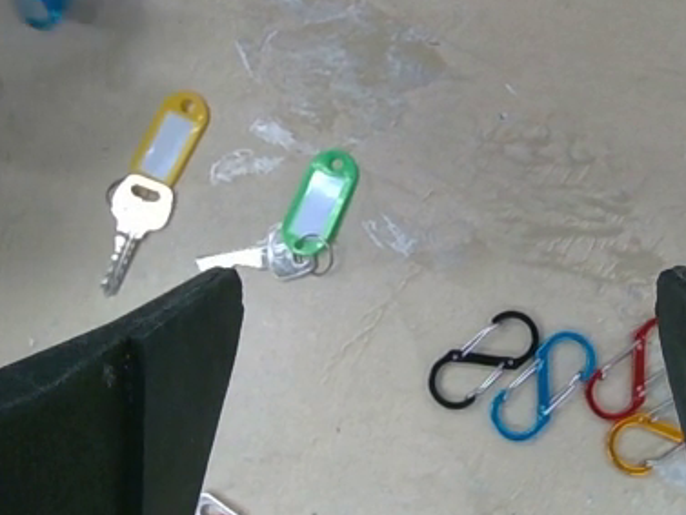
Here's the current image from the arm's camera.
To grasp the yellow key, the jaws have to slide left.
The forward distance from the fingertips along the approach axis to the yellow key is 0.14 meters.
